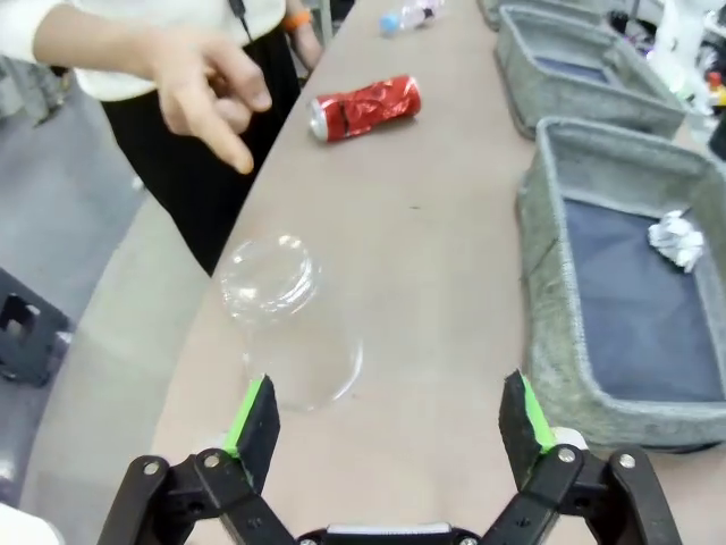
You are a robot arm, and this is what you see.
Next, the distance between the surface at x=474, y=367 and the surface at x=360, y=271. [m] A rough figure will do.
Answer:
~0.12 m
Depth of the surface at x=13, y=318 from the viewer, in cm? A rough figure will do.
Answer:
~117 cm
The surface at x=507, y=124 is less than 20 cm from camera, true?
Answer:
no
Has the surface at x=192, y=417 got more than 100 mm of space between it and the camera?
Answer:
yes
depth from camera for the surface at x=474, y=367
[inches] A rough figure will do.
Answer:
~12 in
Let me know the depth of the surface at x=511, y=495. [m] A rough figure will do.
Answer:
~0.24 m
